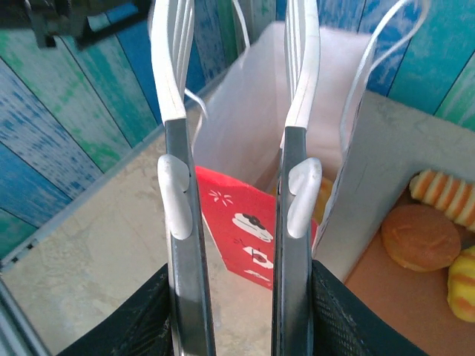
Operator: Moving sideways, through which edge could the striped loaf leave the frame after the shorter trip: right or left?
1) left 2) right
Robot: 2
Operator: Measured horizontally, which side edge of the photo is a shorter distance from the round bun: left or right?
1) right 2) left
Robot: 1
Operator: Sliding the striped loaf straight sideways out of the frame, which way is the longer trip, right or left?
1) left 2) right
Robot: 1
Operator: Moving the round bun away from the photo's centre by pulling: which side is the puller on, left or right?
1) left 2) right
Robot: 2
